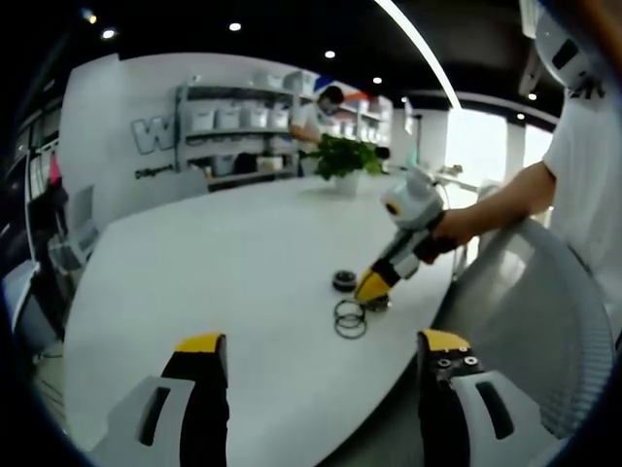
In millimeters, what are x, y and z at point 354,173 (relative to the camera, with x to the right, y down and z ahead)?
(176, -310, 946)

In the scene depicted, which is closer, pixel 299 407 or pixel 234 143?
pixel 299 407

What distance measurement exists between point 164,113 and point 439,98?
18.764 feet

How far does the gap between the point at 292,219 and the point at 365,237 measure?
244mm

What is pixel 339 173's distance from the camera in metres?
0.927

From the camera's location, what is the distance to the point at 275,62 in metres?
2.292

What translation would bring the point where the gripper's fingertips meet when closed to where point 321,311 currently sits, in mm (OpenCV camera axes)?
(2, 47, 170)

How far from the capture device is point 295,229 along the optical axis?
1.877 ft

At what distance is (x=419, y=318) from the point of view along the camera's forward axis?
264 millimetres

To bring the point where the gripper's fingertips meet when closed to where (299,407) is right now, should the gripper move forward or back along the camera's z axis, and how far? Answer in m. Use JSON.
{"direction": "forward", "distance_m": 0.039}

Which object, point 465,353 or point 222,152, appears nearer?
point 465,353

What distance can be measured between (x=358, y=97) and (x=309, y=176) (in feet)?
10.690

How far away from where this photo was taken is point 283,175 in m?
3.051

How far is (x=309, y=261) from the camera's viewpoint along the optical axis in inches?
16.32

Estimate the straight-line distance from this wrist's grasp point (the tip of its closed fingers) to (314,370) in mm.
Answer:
120

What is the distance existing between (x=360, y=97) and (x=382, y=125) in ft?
2.886

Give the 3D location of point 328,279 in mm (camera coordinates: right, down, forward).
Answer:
(19, 73, 359)

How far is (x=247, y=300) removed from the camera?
0.989 ft

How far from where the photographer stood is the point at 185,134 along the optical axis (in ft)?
4.989

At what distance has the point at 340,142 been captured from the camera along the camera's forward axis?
907 millimetres

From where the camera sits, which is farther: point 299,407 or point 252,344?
point 252,344

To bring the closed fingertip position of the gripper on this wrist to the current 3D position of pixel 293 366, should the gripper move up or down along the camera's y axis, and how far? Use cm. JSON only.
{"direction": "down", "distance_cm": 8.6}

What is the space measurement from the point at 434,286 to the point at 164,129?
278.7 centimetres

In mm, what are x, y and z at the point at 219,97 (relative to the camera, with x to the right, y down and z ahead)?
(-1239, -1771, 1944)

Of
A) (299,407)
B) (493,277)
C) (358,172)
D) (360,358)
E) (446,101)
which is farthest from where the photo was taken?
(446,101)

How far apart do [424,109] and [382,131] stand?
1.600 meters

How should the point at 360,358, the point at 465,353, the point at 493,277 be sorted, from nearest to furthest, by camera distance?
the point at 465,353
the point at 360,358
the point at 493,277
